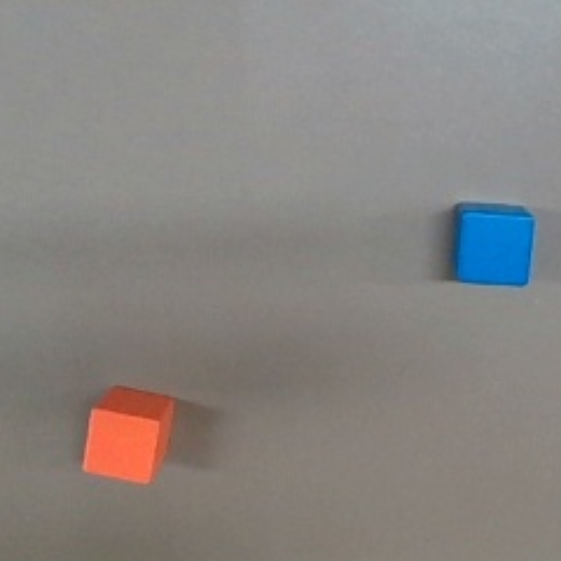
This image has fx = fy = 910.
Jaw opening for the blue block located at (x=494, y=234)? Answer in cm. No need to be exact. About 5 centimetres.
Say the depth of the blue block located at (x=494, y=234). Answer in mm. About 612 millimetres.
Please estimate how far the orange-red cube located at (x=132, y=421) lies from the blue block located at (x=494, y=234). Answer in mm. About 287 millimetres.
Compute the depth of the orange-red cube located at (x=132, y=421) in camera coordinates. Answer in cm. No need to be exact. About 64 centimetres.
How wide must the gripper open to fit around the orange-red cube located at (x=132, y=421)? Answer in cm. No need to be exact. About 6 centimetres.
